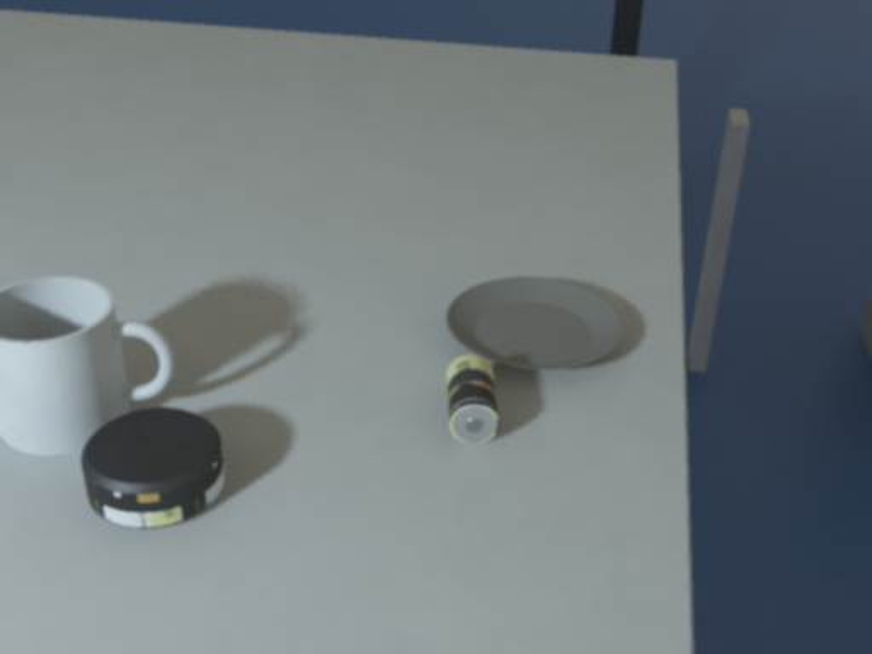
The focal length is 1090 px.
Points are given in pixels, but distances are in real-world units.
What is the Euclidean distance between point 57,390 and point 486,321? Roughly 33.4 centimeters
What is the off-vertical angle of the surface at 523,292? Roughly 64 deg
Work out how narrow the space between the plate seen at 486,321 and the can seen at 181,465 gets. Roughly 20.5 centimeters
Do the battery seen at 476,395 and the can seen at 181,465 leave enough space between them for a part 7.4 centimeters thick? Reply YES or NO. YES
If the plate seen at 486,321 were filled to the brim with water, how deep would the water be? Roughly 1.1 centimeters
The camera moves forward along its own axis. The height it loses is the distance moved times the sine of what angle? Roughly 32 deg
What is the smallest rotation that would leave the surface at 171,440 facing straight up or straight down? Roughly 0 deg
